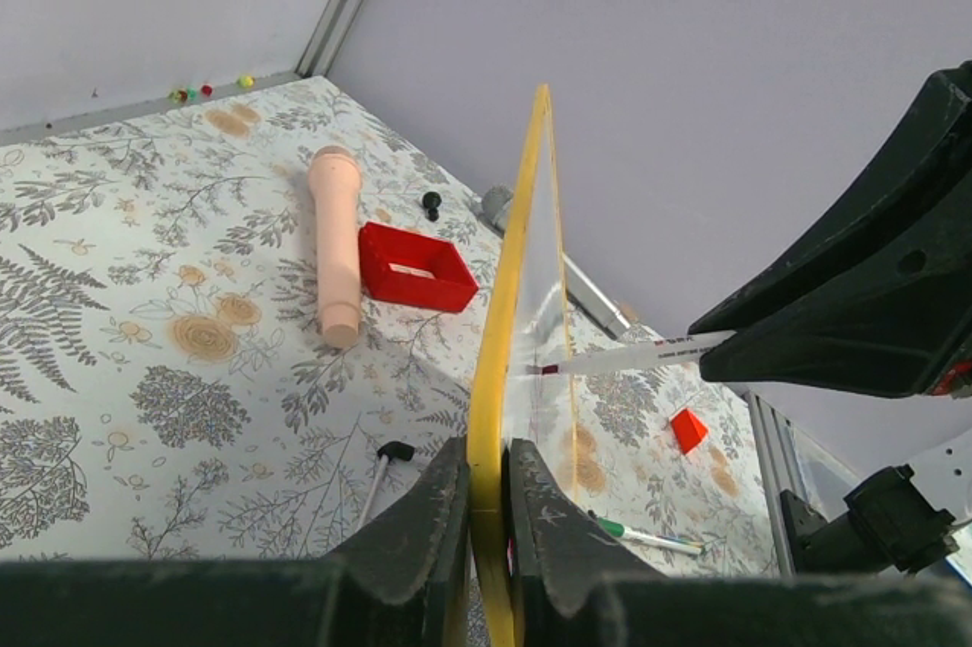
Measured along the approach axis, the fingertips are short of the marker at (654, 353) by 0.083 m.
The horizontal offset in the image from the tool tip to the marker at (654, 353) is 0.061 m right.
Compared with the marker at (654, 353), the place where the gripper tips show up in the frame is lower.
